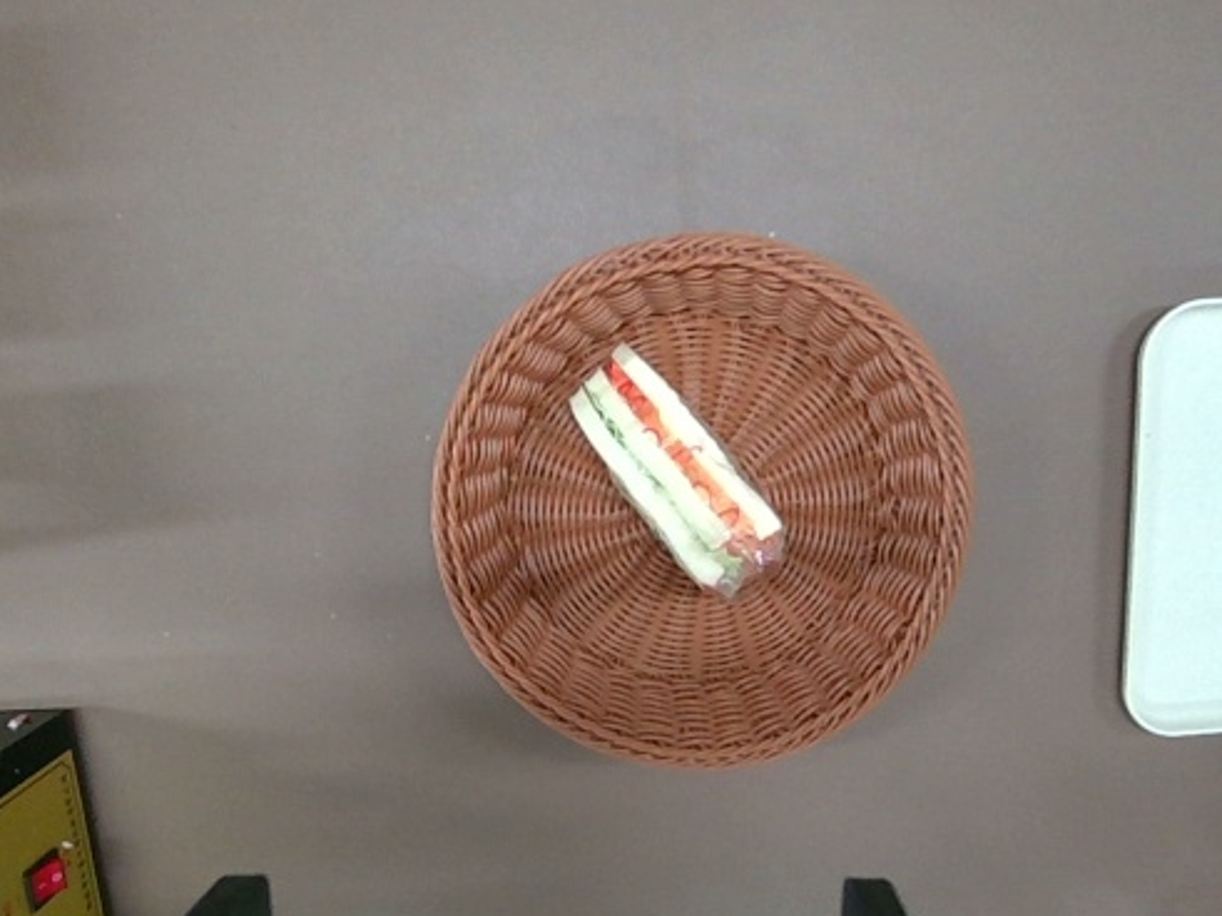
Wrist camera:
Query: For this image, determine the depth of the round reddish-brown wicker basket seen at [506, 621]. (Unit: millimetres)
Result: Estimated at 555 millimetres.
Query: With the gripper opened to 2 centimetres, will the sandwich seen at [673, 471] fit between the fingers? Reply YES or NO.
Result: NO.
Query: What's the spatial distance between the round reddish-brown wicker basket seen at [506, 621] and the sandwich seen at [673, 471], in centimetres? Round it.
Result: Roughly 14 centimetres.
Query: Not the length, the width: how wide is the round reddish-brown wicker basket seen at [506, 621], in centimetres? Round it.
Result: Just about 29 centimetres.
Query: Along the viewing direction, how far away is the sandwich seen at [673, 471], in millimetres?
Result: It's roughly 475 millimetres from the lens.
